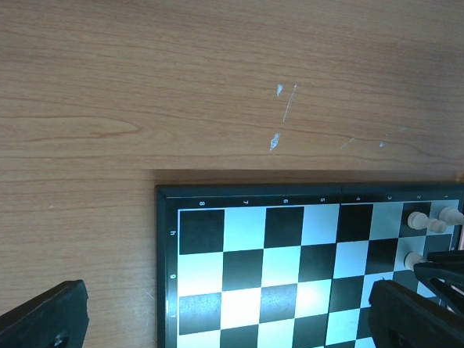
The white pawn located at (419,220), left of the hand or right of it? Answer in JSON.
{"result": "right"}
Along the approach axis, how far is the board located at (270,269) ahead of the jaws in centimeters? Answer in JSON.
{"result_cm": 11.7}
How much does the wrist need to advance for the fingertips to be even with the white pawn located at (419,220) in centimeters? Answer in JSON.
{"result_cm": 15.3}
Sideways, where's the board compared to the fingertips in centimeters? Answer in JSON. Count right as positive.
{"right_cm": 3.2}
